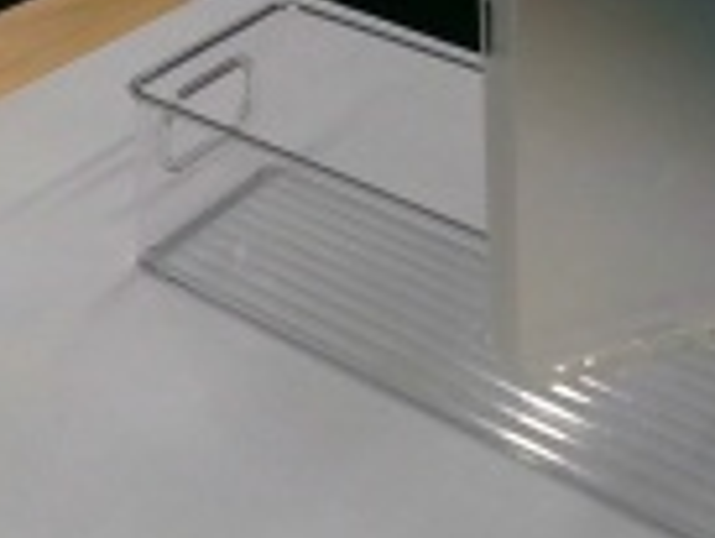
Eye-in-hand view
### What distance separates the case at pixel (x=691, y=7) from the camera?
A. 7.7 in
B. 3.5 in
A

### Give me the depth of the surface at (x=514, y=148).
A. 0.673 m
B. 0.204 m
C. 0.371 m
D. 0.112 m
B

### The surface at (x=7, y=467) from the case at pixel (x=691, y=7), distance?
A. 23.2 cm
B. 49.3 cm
A

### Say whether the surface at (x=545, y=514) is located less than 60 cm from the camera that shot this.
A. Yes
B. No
A

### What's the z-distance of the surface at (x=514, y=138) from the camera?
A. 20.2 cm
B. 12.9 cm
A

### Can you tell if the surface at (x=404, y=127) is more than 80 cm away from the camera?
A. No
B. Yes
A

